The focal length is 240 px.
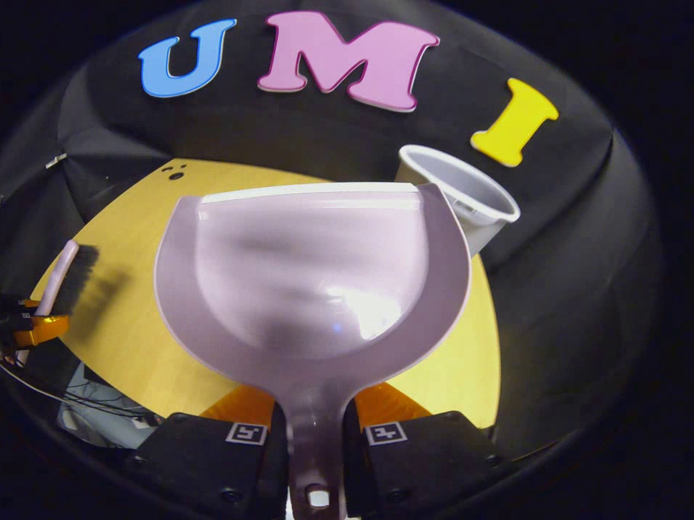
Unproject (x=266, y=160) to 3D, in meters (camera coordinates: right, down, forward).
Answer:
(-0.235, -0.347, 0.615)

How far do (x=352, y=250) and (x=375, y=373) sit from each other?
8.7 centimetres

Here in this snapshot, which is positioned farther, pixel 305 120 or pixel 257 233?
pixel 305 120

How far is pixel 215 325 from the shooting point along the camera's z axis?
115mm

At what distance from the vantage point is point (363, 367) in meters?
0.113

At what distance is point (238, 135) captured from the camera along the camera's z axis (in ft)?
1.746

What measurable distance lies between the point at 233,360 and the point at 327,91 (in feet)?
1.881

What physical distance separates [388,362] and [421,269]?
7.1 centimetres

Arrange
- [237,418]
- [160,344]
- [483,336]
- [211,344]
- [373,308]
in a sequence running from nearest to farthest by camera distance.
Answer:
[237,418] < [211,344] < [373,308] < [160,344] < [483,336]

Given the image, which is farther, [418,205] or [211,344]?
[418,205]

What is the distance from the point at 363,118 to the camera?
17.71 inches

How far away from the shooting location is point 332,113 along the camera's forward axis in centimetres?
44.9

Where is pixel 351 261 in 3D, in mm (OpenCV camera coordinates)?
(3, 1, 151)

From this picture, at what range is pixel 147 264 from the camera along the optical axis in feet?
1.053

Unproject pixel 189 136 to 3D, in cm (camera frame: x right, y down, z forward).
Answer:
(-49.4, -47.4, 52.5)

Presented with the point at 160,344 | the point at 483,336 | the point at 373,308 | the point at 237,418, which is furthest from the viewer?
the point at 483,336

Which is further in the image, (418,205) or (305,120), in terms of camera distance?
(305,120)

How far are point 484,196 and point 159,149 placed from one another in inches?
39.55

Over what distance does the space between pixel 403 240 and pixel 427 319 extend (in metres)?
0.063

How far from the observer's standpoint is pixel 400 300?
0.463ft

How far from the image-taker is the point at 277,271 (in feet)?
0.482

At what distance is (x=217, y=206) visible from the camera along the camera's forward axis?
0.485 ft

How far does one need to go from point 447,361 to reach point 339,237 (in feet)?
1.110
